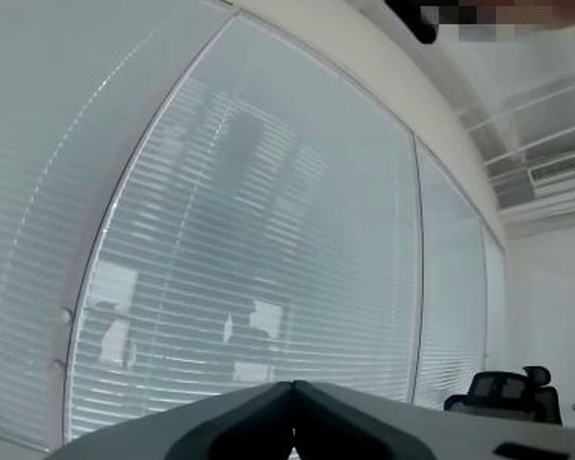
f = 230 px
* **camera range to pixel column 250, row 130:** 64.5 centimetres
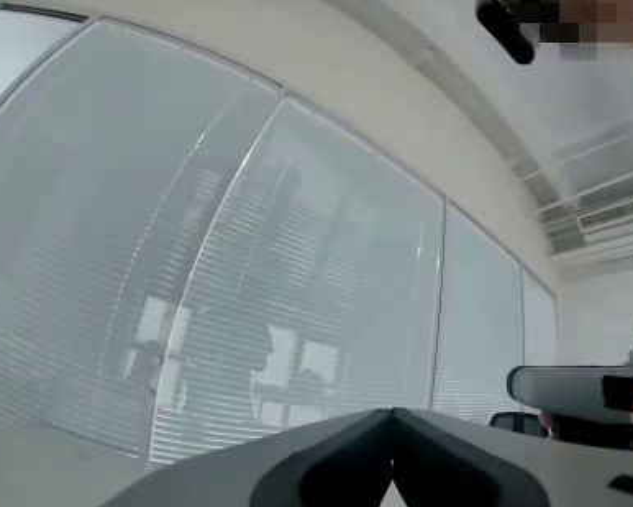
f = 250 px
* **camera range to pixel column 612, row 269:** 156.6 centimetres
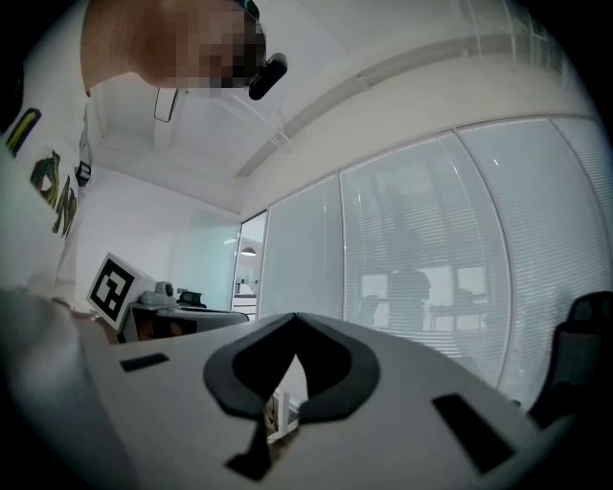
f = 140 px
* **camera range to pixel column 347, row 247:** 110.6 centimetres
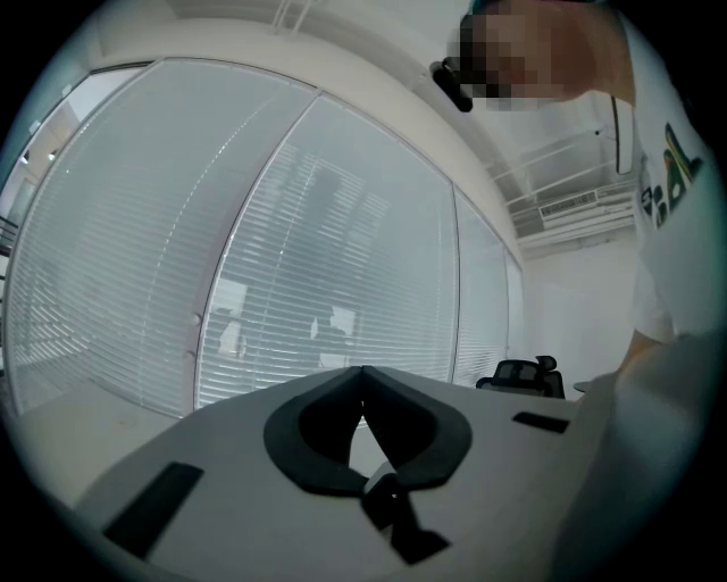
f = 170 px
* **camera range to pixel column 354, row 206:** 62.4 centimetres
